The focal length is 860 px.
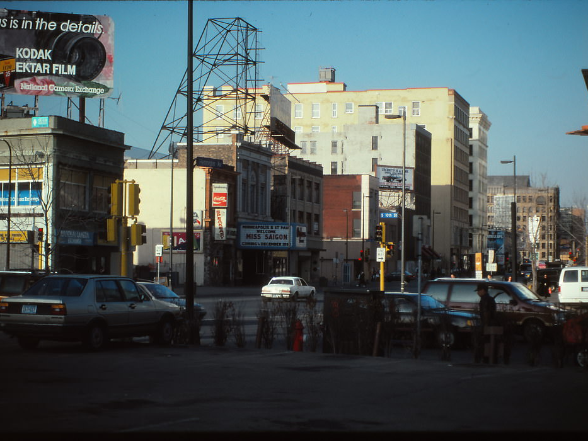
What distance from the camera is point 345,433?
9371mm

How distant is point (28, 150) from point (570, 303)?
95.1 feet

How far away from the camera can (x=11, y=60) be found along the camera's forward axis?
161ft

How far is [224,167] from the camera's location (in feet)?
225

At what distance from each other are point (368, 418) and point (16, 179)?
40.3 m

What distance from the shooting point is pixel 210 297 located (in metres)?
51.5

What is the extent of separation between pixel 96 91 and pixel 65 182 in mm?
7050

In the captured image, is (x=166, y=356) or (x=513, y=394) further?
(x=166, y=356)

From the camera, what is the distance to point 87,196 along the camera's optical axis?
48798mm

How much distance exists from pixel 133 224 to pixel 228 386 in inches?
631

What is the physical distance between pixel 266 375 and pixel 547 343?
1140cm

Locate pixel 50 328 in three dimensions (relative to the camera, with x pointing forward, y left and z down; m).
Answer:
(17.80, 5.05, 2.24)

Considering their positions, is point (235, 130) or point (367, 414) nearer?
point (367, 414)

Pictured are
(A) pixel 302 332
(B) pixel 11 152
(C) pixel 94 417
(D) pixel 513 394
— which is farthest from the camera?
(B) pixel 11 152

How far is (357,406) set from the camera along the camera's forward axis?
11417 mm

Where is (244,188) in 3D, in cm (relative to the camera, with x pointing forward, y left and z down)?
(7409, 426, -281)

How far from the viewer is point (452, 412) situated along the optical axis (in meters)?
10.7

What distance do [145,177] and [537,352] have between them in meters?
55.4

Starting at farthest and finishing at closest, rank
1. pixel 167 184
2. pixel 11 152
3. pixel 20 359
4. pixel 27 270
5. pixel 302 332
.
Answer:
1. pixel 167 184
2. pixel 11 152
3. pixel 27 270
4. pixel 302 332
5. pixel 20 359

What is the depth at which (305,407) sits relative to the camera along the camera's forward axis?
1130cm

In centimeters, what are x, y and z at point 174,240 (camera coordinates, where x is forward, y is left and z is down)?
(6444, 896, 154)

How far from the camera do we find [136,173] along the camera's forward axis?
226 ft

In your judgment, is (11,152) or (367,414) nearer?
(367,414)
